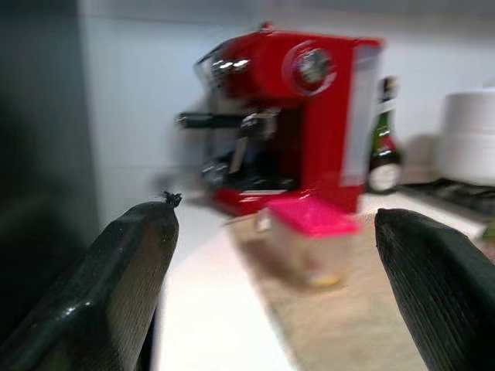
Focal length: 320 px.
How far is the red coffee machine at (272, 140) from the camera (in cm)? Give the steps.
Actual size ≈ 24.9 cm
Opposite edges: (264, 204), (287, 31)
Size in the image = √((287 - 264)² + (204 - 31)²) = 175 px
Depth = focal length × actual size / size in the image = 320 × 24.9 / 175 = 45.5 cm
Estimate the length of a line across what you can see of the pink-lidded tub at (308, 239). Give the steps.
Actual size ≈ 8.5 cm
Opposite edges: (270, 227), (349, 253)
Size in the image = √((349 - 270)² + (253 - 227)²) = 83 px
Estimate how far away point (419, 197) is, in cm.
62.9
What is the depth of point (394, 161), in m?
0.639
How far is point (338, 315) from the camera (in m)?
0.257
